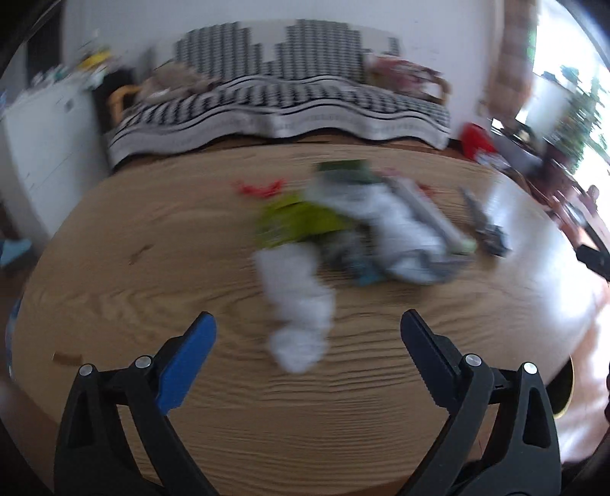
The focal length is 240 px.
Question: Which one is more distant from the lens: the surface at 428,260 or the surface at 215,78? Use a full sentence.
Answer: Measured from the camera, the farther of the surface at 428,260 and the surface at 215,78 is the surface at 215,78.

Question: At which pixel can you see a white tissue, and how far away, in cm?
Answer: 299,305, 19.2 cm

Question: In this picture, how far from the camera is the surface at 315,71? Use a full sentence.
Answer: The surface at 315,71 lies at roughly 111.9 cm from the camera.

